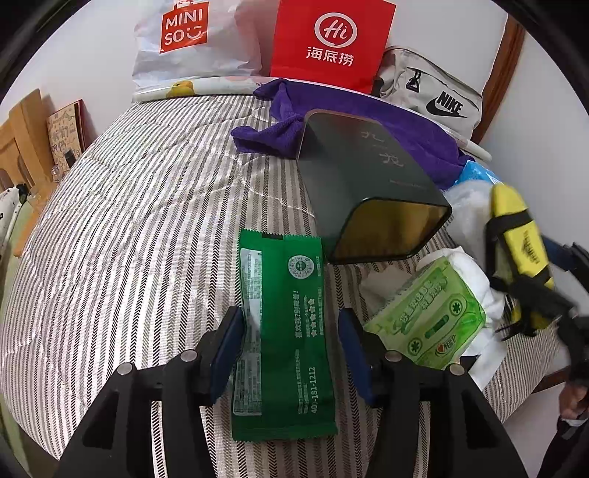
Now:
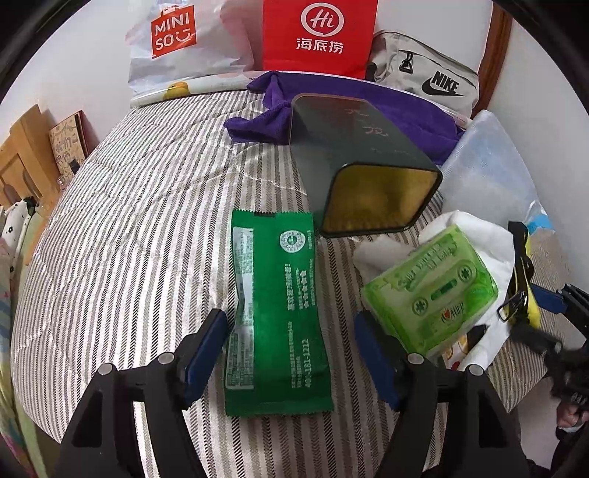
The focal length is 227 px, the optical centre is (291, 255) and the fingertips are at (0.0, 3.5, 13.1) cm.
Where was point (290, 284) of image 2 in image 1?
[298, 311]
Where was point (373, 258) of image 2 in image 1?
[379, 288]
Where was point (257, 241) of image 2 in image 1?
[265, 265]
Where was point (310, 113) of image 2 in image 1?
[327, 133]
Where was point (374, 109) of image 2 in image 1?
[388, 133]
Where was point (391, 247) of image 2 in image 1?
[394, 276]
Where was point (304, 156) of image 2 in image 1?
[315, 176]
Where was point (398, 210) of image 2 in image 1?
[404, 240]
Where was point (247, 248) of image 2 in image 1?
[255, 271]
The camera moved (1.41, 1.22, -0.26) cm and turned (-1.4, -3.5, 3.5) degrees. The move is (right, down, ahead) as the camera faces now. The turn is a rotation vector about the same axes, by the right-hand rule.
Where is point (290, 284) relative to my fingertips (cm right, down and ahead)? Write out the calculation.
In image 1: (298, 311)
Lens distortion: small
Corrected for the turn = (298, 311) rotated by (1.4, 3.5, -3.5) degrees = (315, 304)
Shift in x = 315 - 290 = 25 px
Pixels from centre = 315 - 291 = 24 px
Depth = (focal length · move right - pixels from centre · move ahead) / shift = (227 · 1.41 - 24 · (-0.26)) / 25 = (320.07 - (-6.24)) / 25 = 326.31 / 25 = 13.1 cm
Right of the camera = (x - centre x) · depth / focal length = (290 - 291) · 13.1 / 227 = -0.1 cm
Down from the camera = (y - centre y) · depth / focal length = (284 - 255) · 13.1 / 227 = 1.7 cm
From the fingertips = (right, down, depth) - fingertips = (-0.1, 1.7, 13.1) - (0.0, 3.5, 13.1) = (-0.1, -1.8, 0.0) cm
Between the fingers? maybe
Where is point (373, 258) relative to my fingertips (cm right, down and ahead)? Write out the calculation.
In image 1: (379, 288)
Lens distortion: small
Corrected for the turn = (379, 288) rotated by (1.4, 3.5, -3.5) degrees = (397, 277)
Shift in x = 397 - 373 = 24 px
Pixels from centre = 397 - 291 = 106 px
Depth = (focal length · move right - pixels from centre · move ahead) / shift = (227 · 1.41 - 106 · (-0.26)) / 24 = (320.07 - (-27.56)) / 24 = 347.63 / 24 = 14.5 cm
Right of the camera ≈ 5.5 cm
Down from the camera ≈ 0.2 cm
From the fingertips = (right, down, depth) - fingertips = (5.5, 0.2, 14.5) - (0.0, 3.5, 13.1) = (5.5, -3.3, 1.4) cm
Between the fingers? no
